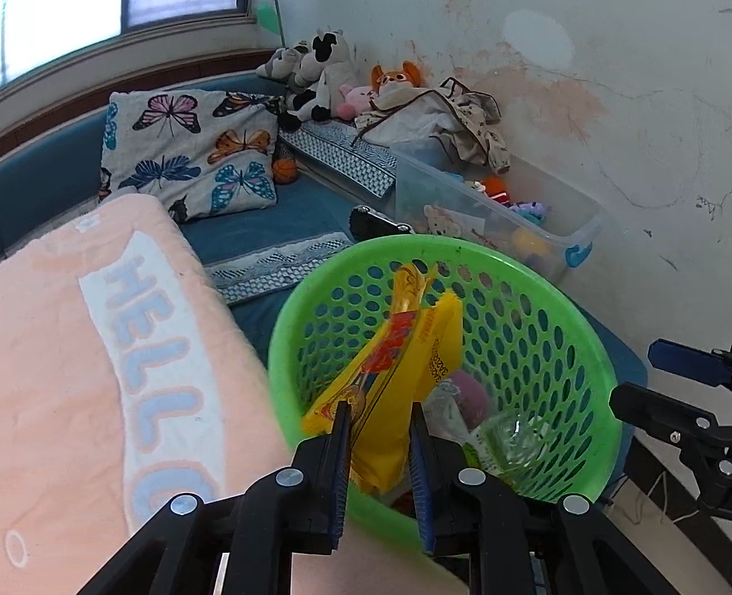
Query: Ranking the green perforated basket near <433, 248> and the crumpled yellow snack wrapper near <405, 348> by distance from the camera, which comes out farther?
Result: green perforated basket
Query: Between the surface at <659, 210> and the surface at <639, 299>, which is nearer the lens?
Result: surface at <659, 210>
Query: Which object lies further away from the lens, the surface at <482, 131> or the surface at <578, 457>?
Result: surface at <482, 131>
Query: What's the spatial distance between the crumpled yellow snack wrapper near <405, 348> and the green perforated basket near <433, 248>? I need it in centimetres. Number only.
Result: 20.8
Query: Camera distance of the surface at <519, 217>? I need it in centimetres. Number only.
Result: 52.5
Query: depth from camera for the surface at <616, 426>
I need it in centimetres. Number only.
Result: 19.1
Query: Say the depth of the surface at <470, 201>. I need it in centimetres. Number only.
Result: 60.2
